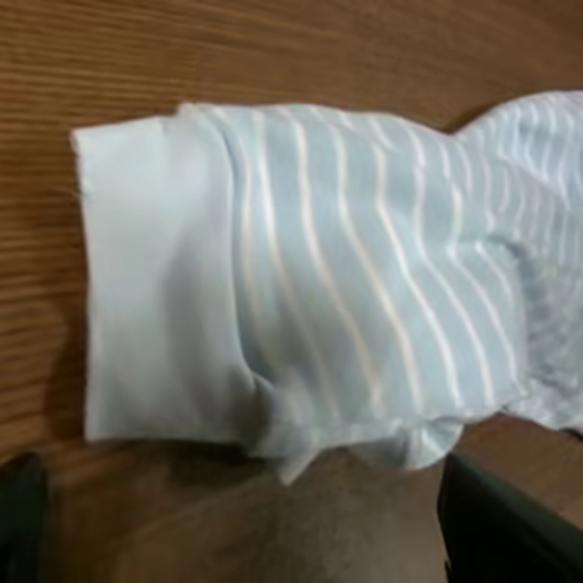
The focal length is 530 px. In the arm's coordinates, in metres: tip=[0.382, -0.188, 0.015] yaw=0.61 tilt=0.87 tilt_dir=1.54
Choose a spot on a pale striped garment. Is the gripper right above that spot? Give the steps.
Pale striped garment: pixel (374, 277)
Going straight down, the gripper lands at: (169, 462)
Offset right in the picture: about 0.036 m
Offset up in the picture: about 0.042 m
Picture right, in the arm's axes = (cos(yaw), sin(yaw)) = (cos(0.61), sin(0.61)) = (0.820, 0.573)
Picture up, in the arm's axes = (-sin(yaw), cos(yaw)) = (-0.573, 0.820)
Move = offset right * picture right + offset up * picture up = 0.036 * (0.820, 0.573) + 0.042 * (-0.573, 0.820) = (0.005, 0.055) m
New position = tip + move = (0.382, -0.188) + (0.005, 0.055) = (0.387, -0.133) m
Distance to move = sqrt(0.005^2 + 0.055^2) = 0.055 m
Lined up (within 0.02 m)? 0.055 >= 0.02, so no
